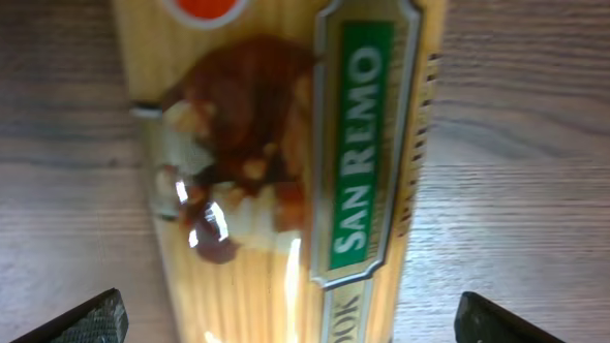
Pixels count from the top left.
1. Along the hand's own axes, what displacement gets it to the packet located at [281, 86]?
left 0.1 inches, then up 2.4 inches, then forward 0.2 inches
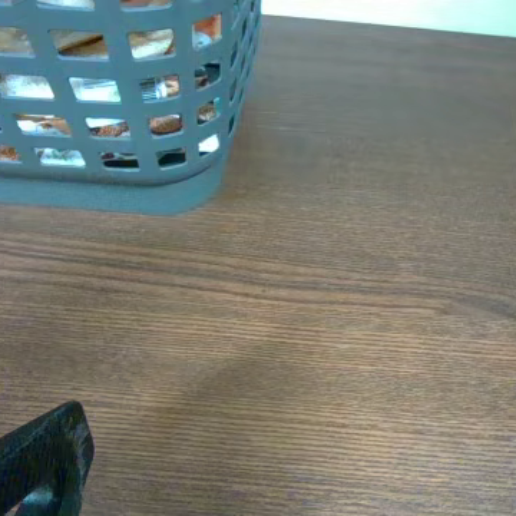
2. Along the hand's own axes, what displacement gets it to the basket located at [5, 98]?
left 6.4 inches, then up 1.9 inches, then forward 6.8 inches
